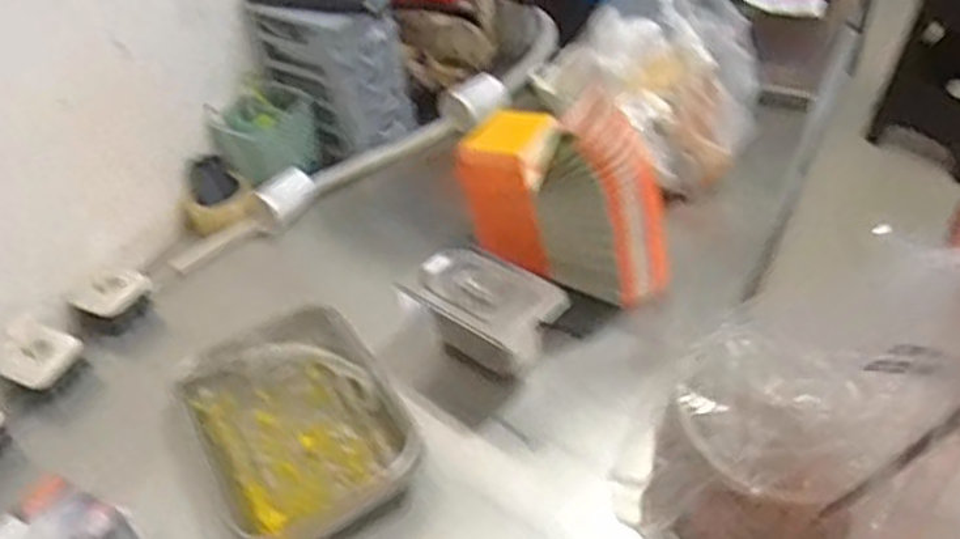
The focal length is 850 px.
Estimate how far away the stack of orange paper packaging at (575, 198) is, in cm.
107.3
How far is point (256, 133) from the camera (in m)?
1.286
